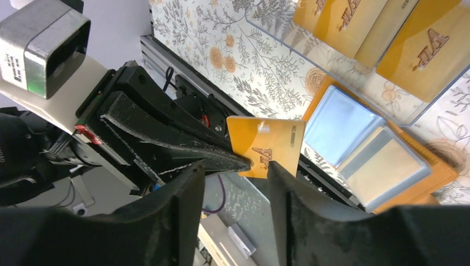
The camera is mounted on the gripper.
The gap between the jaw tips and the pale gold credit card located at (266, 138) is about 4.2 cm.
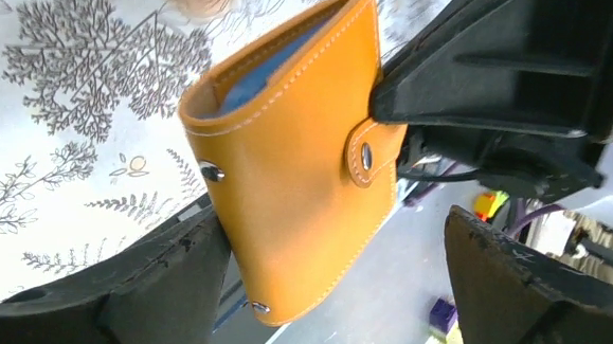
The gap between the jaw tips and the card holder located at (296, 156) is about 3.0 cm.
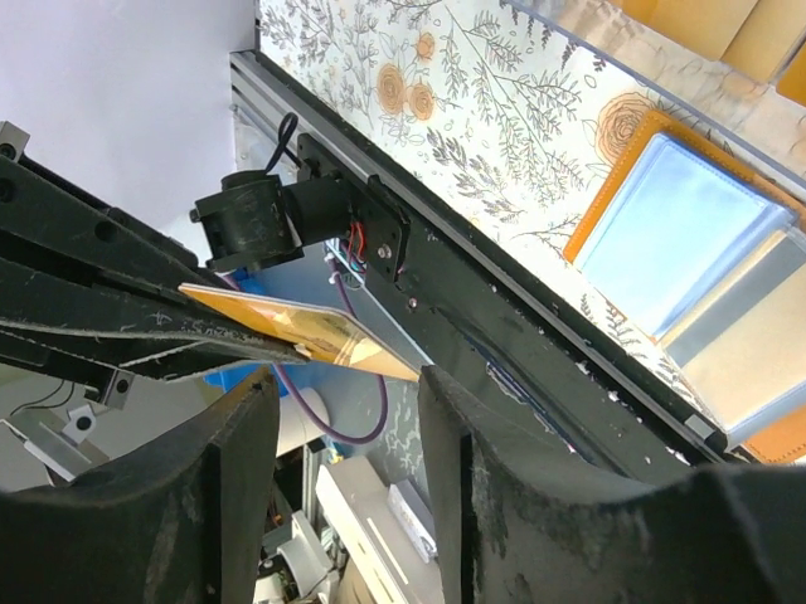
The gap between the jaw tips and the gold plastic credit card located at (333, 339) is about 3.9 cm.
